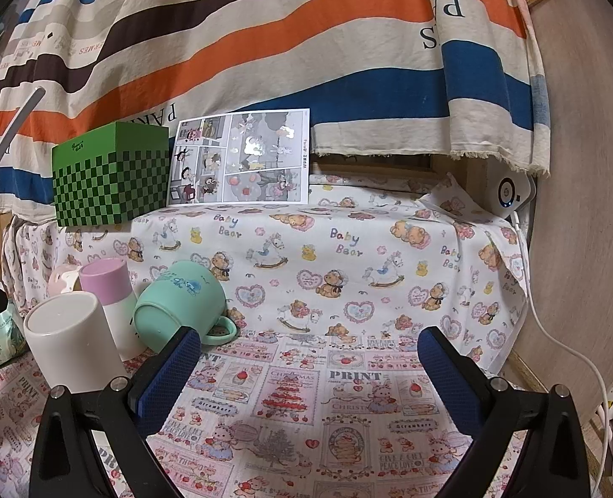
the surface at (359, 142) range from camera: 31 cm
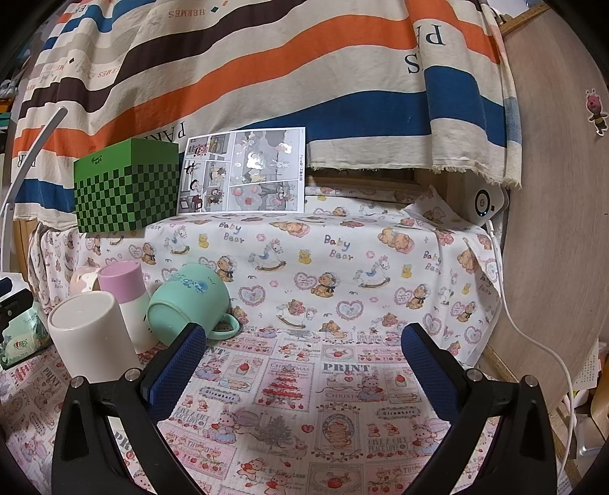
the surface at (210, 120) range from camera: 36 cm
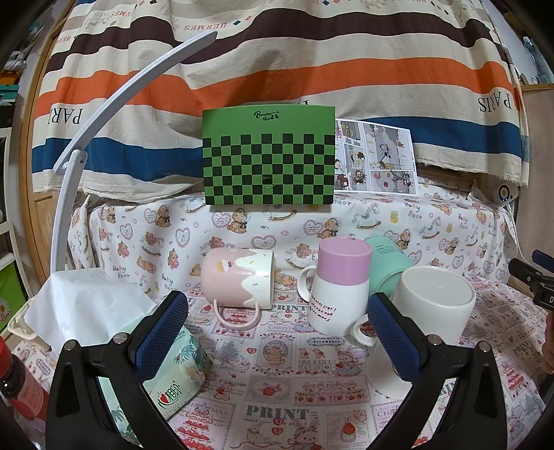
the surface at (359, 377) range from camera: 17 cm
